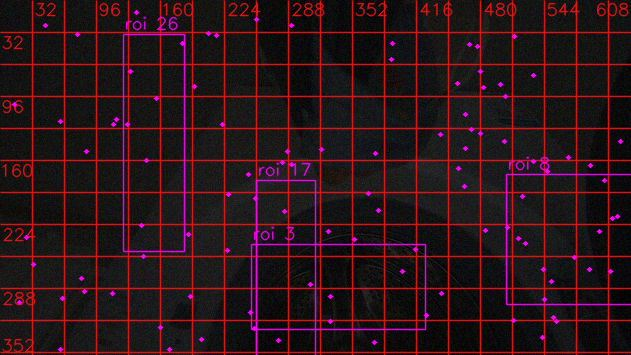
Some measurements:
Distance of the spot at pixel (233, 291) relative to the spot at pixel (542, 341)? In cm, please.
30.2 centimeters.
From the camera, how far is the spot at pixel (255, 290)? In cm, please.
25.8 centimeters.
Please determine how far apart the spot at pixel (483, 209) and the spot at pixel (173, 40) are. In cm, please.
59.6 centimeters.
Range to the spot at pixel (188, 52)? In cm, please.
47.1 centimeters.
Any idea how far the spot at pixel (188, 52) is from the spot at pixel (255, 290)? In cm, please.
46.9 centimeters.
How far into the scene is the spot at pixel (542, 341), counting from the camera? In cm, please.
20.6 centimeters.
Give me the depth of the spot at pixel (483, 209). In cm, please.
30.4 centimeters.
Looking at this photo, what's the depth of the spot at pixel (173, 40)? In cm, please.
45.2 centimeters.
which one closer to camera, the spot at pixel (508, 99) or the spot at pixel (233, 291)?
The spot at pixel (233, 291).
